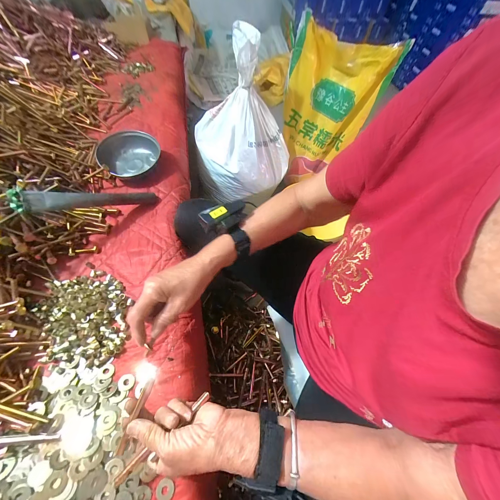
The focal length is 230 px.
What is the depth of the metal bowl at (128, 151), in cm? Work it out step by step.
Endpoints: (94, 154), (160, 154)
Real size ≈ 16.0 cm
Size in pixels = 160 − 94 = 66 px
Depth = focal length × real size ÷ size in pixels = 230 × 16.0 ÷ 66 = 55.8 cm
